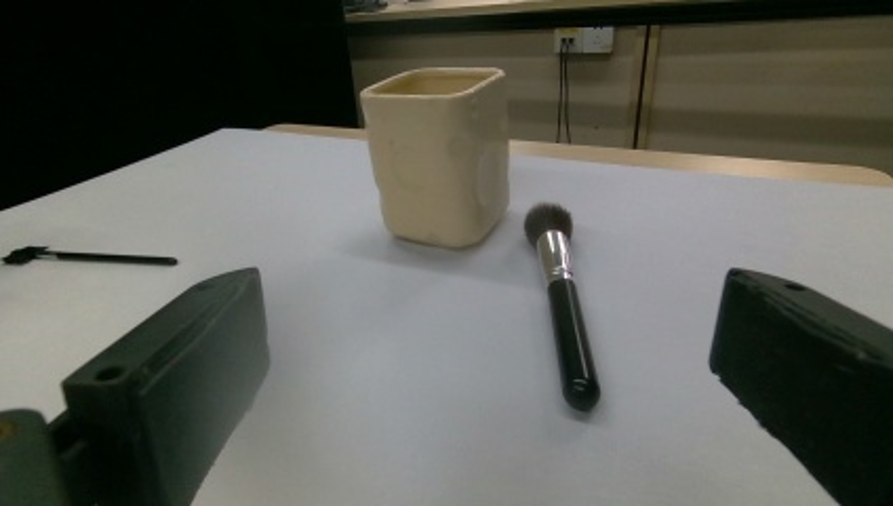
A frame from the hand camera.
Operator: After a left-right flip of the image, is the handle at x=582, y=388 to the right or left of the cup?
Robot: left
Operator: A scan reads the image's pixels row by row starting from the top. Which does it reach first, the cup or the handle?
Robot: the cup
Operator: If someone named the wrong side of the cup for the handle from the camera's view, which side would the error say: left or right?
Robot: left
